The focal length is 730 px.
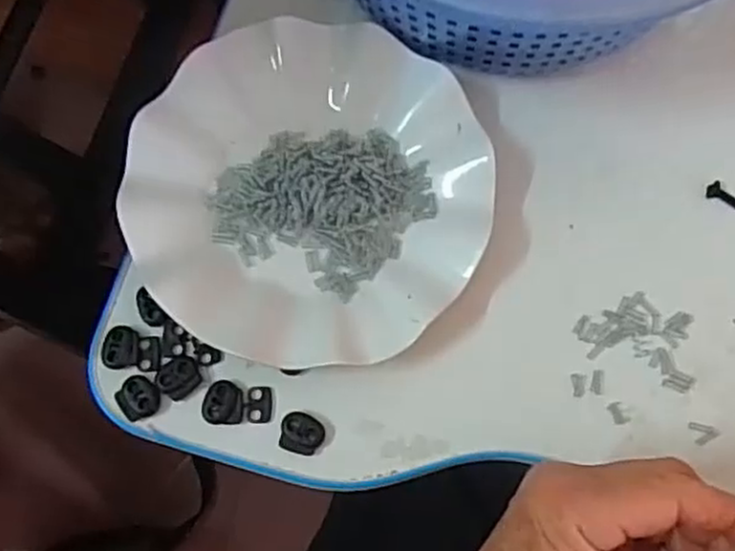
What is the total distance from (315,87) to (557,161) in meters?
0.14

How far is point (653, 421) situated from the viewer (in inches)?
13.85

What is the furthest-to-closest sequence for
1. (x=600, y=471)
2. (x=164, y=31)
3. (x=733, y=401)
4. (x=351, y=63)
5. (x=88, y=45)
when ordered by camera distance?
1. (x=88, y=45)
2. (x=164, y=31)
3. (x=351, y=63)
4. (x=733, y=401)
5. (x=600, y=471)

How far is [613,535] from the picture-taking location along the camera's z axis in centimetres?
25.2

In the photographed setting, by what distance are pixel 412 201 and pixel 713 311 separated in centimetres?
16.3

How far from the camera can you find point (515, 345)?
0.36 meters

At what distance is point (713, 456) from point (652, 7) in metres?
0.21

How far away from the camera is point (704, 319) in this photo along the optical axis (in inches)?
14.39

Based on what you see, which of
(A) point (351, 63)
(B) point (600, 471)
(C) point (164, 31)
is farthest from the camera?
(C) point (164, 31)

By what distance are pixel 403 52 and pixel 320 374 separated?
0.18 metres

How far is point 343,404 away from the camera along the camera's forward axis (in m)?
0.36

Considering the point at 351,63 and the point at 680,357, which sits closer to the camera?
the point at 680,357

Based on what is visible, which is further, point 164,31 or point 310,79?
point 164,31

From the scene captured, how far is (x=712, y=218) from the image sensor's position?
38.2 cm

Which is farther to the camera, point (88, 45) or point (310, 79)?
point (88, 45)

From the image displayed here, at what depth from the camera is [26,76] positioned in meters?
1.15

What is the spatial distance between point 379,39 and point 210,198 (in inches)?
4.88

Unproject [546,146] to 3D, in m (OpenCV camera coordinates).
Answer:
(0.097, -0.069, 0.395)

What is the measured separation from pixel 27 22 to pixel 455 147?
0.31 meters

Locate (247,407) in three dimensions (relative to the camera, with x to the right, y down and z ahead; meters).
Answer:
(-0.059, 0.065, 0.356)

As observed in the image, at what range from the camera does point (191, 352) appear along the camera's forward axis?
1.202ft

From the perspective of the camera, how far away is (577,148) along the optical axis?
0.40m

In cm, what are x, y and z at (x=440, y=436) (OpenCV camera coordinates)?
(3.5, 7.9, 35.1)
